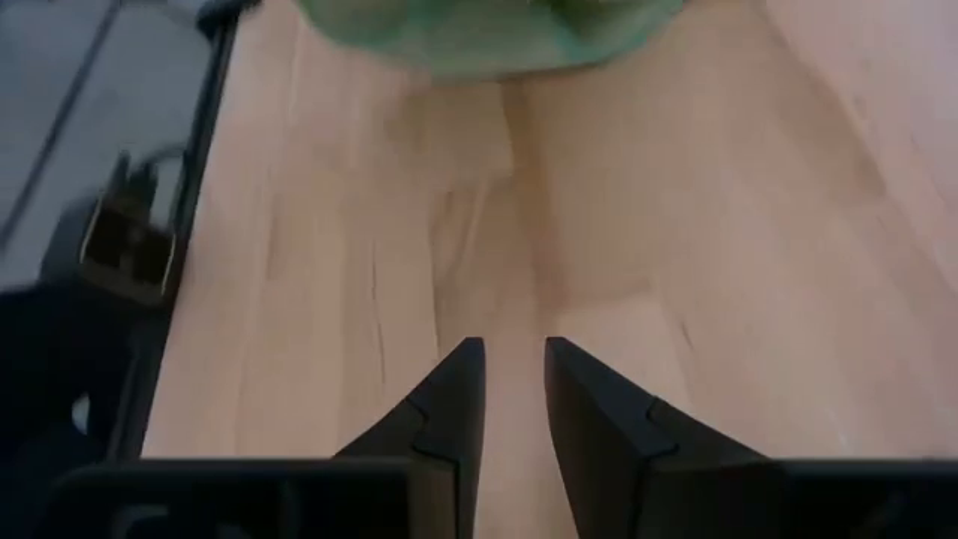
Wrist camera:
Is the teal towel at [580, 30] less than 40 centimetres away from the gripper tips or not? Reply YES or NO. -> YES.
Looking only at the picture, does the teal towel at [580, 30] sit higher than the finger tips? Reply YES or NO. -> YES.
